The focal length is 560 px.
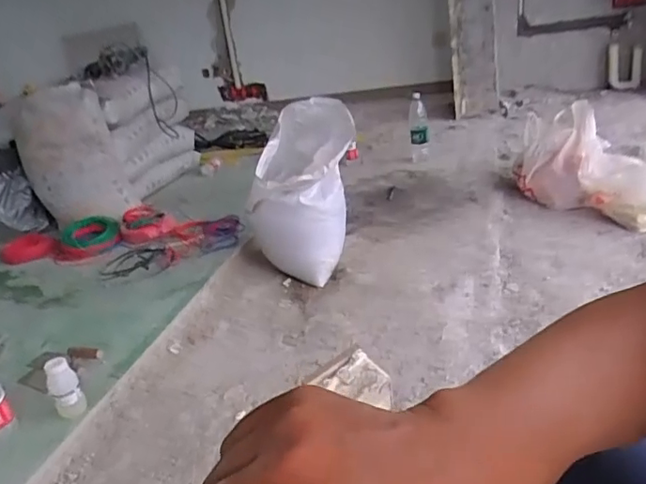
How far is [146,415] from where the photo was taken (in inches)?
49.66

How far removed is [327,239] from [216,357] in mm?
499

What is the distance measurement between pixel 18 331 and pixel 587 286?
1.61 meters

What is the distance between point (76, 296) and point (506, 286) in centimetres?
132.7

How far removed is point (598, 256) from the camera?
1585 mm

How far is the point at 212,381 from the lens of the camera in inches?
53.71

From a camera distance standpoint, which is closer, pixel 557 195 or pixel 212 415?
pixel 212 415

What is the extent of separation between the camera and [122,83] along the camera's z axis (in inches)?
104.38

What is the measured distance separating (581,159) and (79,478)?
1581 millimetres

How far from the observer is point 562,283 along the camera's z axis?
1487 millimetres

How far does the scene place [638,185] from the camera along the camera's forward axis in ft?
5.31

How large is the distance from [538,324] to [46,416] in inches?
45.16

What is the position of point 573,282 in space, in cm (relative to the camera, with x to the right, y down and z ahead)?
(65.9, 10.8, 148.4)

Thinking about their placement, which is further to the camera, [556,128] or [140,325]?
[556,128]

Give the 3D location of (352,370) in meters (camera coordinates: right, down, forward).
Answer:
(0.035, 0.151, 0.660)

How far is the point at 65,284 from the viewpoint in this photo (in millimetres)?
1919

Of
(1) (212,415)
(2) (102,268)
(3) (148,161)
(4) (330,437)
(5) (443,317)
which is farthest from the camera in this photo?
(3) (148,161)

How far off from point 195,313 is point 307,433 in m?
1.48

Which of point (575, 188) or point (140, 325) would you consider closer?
point (140, 325)

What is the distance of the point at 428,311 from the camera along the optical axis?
4.834ft

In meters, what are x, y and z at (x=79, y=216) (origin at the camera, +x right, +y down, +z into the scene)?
(-1.038, -0.110, 2.397)

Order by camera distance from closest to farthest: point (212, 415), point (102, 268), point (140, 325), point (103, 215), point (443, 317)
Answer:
1. point (212, 415)
2. point (443, 317)
3. point (140, 325)
4. point (102, 268)
5. point (103, 215)

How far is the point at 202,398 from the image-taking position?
1316 millimetres
